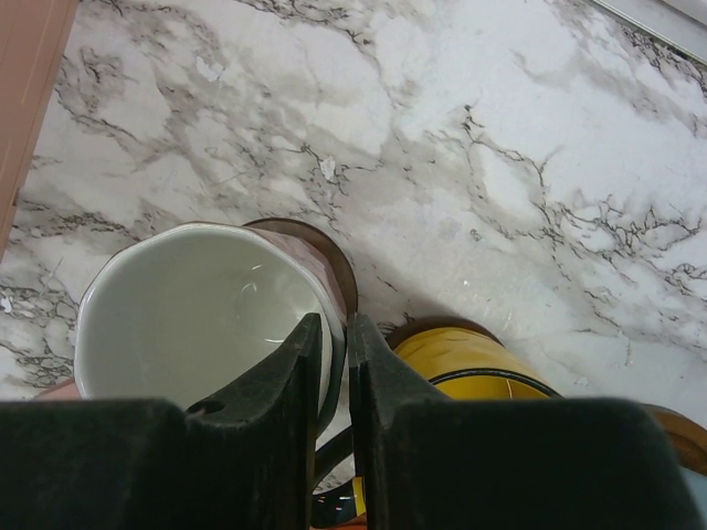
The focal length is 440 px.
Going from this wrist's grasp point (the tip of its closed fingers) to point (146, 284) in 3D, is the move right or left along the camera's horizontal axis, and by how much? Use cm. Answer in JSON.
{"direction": "left", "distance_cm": 6.3}

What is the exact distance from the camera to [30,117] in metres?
0.23

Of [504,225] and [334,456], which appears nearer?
[334,456]

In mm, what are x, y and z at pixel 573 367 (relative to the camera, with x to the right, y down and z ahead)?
(127, 58, 251)

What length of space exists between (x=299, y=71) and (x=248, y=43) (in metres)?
0.03

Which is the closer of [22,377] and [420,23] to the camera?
[420,23]

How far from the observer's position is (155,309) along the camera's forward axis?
154 millimetres

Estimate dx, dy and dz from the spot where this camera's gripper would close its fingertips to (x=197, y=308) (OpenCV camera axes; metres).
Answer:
(-0.058, -0.001, 0.028)

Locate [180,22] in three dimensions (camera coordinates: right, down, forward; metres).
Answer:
(-0.097, -0.135, 0.237)

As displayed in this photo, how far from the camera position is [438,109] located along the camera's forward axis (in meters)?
0.24

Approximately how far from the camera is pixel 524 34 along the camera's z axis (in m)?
0.24

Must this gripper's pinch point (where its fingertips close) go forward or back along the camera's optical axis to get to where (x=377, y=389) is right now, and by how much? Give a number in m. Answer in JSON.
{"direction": "back", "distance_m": 0.068}

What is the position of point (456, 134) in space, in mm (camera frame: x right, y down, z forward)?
(56, -74, 240)

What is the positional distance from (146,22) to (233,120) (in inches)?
2.83

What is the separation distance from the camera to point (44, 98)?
9.39 inches

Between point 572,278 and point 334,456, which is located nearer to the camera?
point 334,456

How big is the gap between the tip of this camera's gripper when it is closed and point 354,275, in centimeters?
9.7

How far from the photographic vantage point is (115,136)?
0.24m

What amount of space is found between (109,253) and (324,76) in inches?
6.23

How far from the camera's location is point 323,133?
241 mm

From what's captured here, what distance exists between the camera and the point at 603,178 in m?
0.24

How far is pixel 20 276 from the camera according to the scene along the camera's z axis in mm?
251

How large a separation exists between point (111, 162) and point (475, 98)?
208mm

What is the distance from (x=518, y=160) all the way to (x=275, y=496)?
8.87 inches

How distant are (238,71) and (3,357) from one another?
0.713 feet
